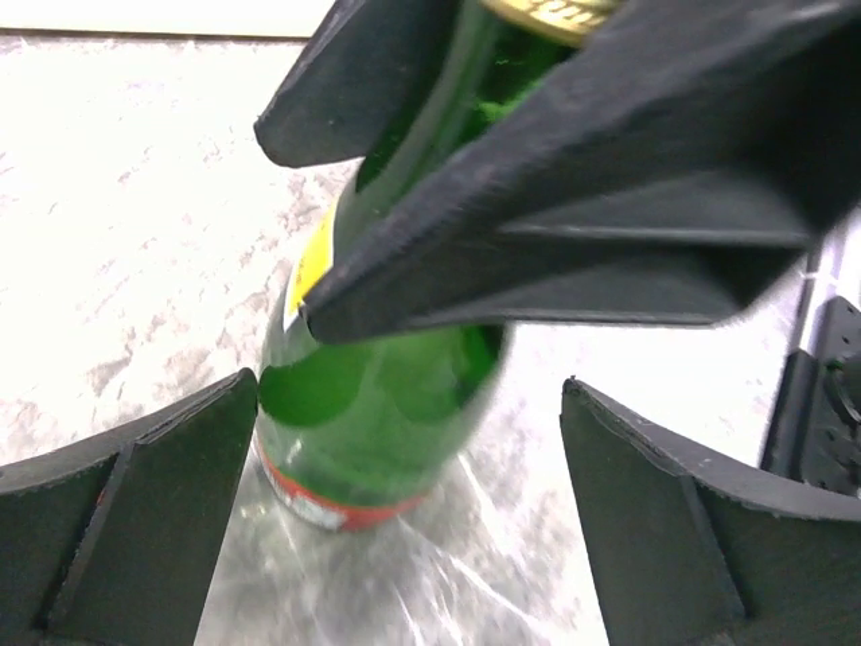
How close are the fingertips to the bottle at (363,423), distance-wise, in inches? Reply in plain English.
Measured at the fingertips, my distance to the bottle at (363,423) is 0.9 inches.
